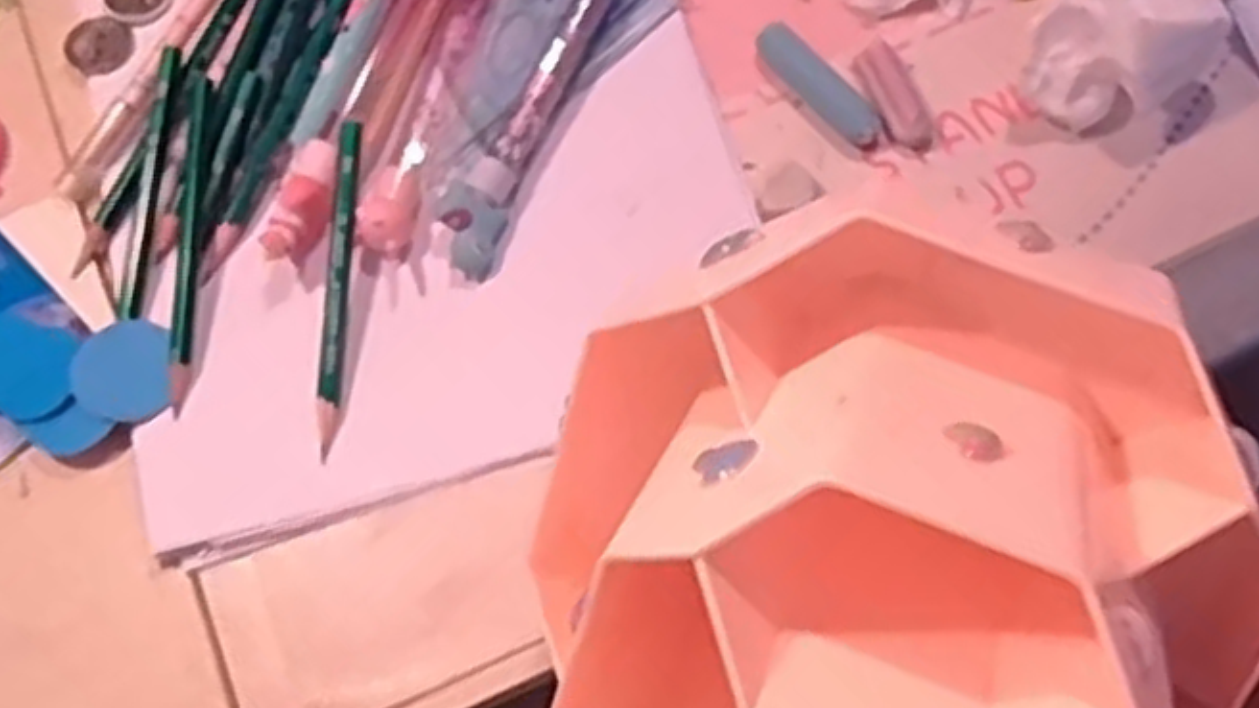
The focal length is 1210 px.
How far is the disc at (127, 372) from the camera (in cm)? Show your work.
Edge pixels: (125, 320), (125, 426)
True span: about 3.4 cm
Span in the image = 426 - 320 = 106 px
Distance from the camera = focal length * true span / span in the image = 1210 * 3.4 / 106 = 38.8 cm
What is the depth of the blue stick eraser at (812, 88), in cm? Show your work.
Edge pixels: (759, 31), (879, 146)
True span: about 5.9 cm
Span in the image = sqrt((879 - 759)^2 + (146 - 31)^2) = 166 px
Distance from the camera = focal length * true span / span in the image = 1210 * 5.9 / 166 = 43.0 cm
